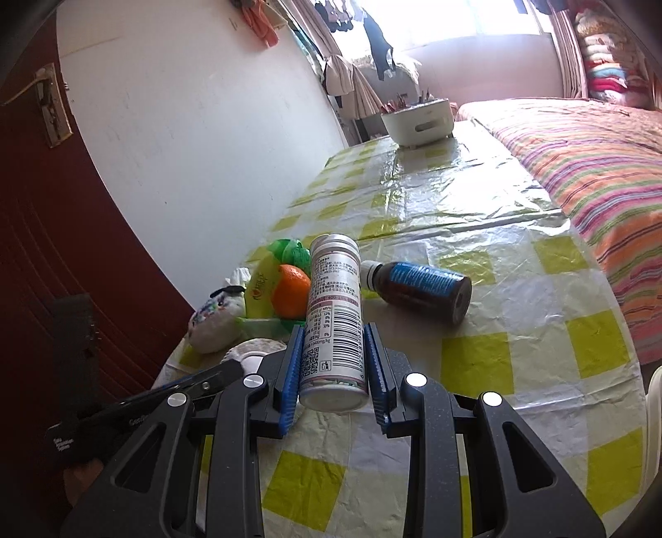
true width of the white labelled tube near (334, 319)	2.7cm.
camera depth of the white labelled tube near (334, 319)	11.5cm.
